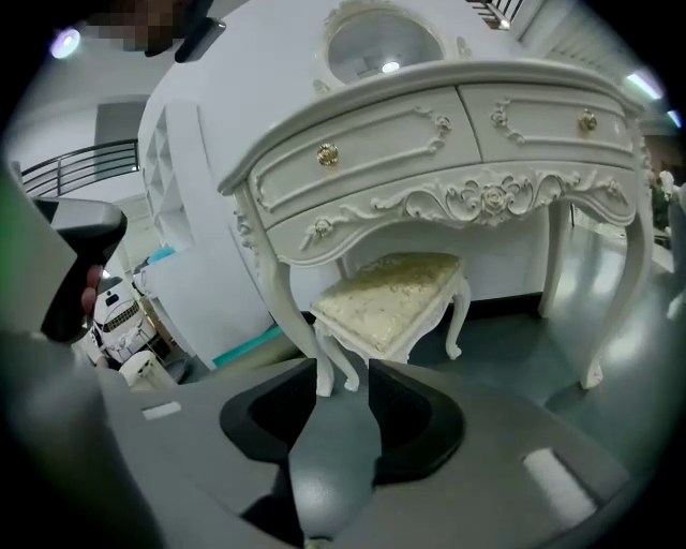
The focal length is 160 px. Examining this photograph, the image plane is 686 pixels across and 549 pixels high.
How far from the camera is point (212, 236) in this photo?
2.692ft

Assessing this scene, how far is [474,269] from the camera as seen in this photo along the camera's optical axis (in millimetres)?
552

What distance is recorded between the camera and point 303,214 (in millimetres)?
245

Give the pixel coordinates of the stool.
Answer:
[392, 301]

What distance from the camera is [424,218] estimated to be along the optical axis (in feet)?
0.655

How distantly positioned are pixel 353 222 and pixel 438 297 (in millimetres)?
205

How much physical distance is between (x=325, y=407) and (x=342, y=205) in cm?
64.2

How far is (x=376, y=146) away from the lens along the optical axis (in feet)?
0.591

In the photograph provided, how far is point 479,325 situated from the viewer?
1.911ft

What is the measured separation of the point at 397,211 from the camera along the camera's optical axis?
208 millimetres

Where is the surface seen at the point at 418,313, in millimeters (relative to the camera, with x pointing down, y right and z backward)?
(58, 120, -244)

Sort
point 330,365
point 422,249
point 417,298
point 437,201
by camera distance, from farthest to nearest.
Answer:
1. point 422,249
2. point 330,365
3. point 417,298
4. point 437,201

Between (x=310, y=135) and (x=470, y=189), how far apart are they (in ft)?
0.760

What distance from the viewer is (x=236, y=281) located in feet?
3.103

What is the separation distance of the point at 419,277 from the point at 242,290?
3.519 feet

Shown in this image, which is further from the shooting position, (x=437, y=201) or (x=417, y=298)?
(x=417, y=298)

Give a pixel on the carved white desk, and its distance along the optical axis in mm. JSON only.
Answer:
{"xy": [429, 138], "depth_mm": 157}

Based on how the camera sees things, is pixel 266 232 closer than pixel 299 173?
No

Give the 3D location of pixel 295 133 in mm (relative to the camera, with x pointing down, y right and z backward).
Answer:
(-215, -72, -189)
